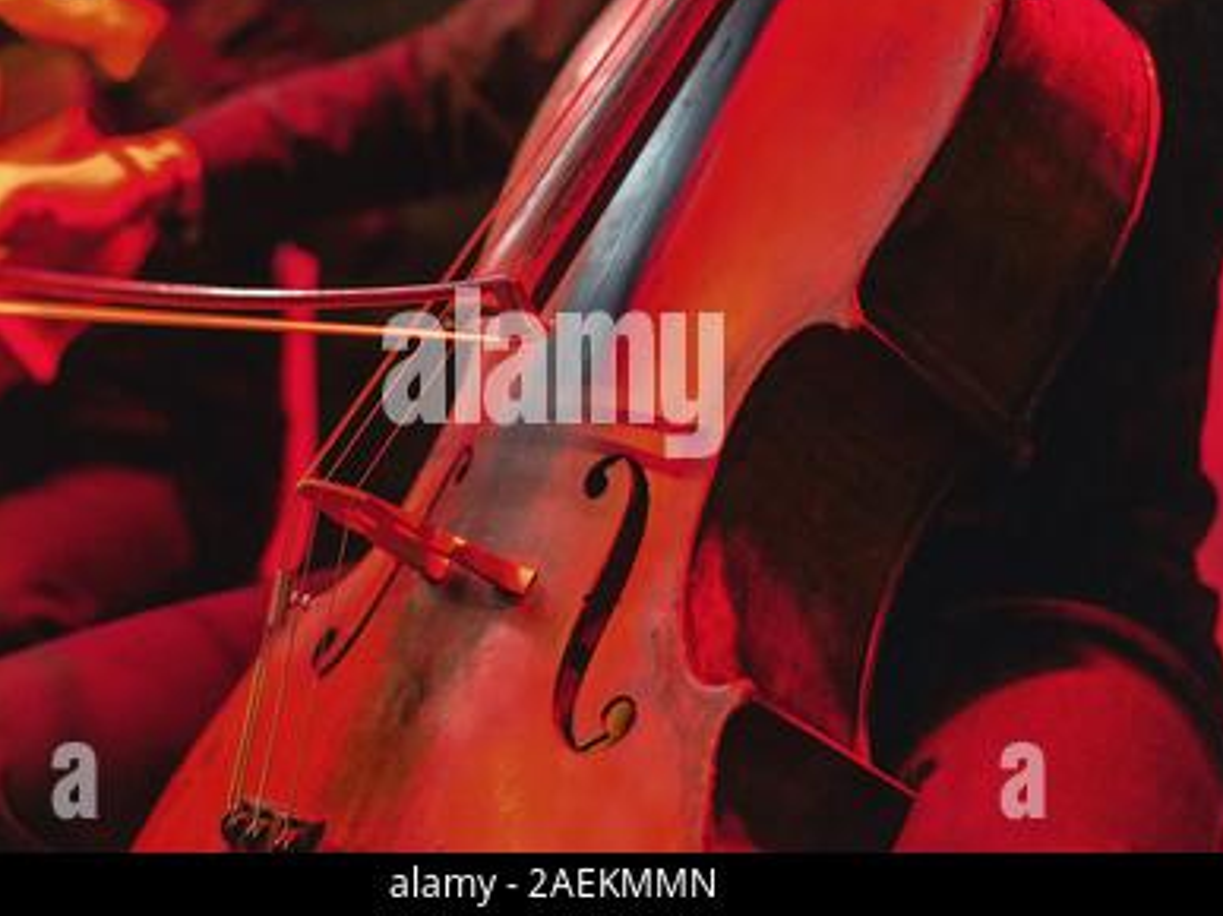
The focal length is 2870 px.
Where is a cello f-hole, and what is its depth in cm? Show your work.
Location: (602, 614)
Opposite edges: (583, 753), (624, 456)
Size in pixels = sqrt((624 - 583)^2 + (753 - 456)^2) = 300 px
Actual size: about 13.0 cm
Depth = focal length * actual size / size in pixels = 2870 * 13.0 / 300 = 124.4 cm
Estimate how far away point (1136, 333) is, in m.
1.402
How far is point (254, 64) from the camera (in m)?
1.631
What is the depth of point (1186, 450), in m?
1.394
